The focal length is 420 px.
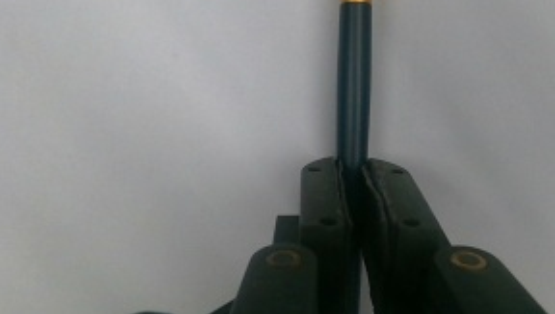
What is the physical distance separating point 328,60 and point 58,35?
7.0cm

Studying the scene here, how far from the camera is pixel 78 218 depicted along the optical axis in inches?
4.67

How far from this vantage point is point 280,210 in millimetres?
113

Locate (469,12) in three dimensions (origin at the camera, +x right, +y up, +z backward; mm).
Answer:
(49, 37, -105)

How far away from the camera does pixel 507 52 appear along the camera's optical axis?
0.10 m

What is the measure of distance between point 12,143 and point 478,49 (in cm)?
12.5

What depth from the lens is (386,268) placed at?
7.0 cm

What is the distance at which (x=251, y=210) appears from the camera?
114mm

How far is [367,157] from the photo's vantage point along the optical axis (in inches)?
4.00

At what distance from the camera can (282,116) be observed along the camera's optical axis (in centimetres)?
11.1

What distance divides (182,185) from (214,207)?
0.01 m

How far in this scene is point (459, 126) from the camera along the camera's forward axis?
10.7cm

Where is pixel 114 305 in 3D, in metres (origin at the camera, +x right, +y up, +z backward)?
(-0.045, -0.042, -0.120)

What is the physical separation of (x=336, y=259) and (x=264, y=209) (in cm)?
4.5

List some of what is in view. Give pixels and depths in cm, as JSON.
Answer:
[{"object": "brush", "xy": [353, 83], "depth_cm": 9.8}]
